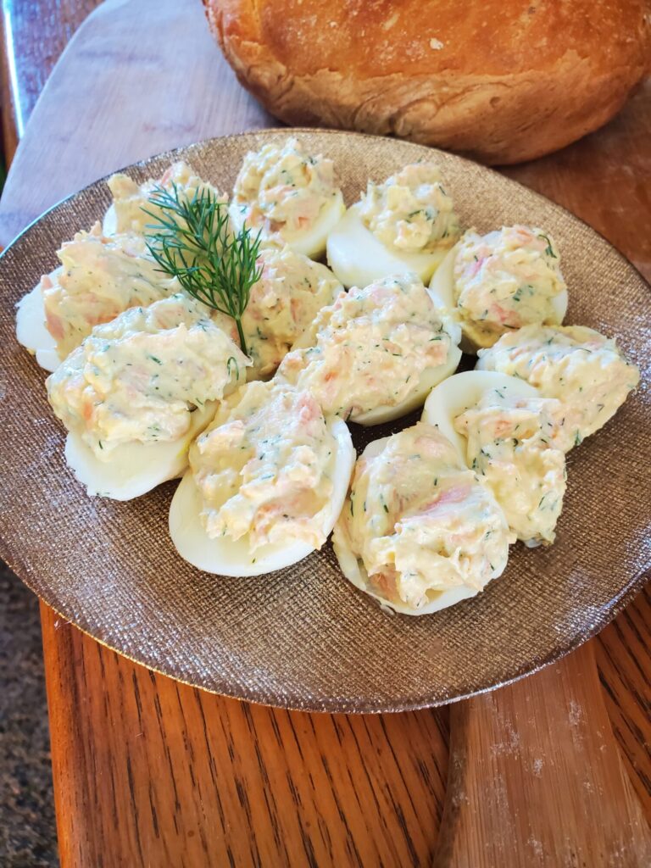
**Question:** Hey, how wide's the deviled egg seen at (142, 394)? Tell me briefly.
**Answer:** Just about 3.6 cm.

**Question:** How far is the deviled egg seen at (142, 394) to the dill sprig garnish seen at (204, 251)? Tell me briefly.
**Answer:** About 6.0 cm apart.

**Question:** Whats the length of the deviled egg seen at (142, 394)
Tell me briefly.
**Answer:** 5.3 cm end to end.

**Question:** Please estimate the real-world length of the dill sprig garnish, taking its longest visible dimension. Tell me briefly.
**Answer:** around 5.4 cm

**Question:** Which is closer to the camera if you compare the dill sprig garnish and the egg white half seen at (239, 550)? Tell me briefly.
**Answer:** The closer one is the egg white half.

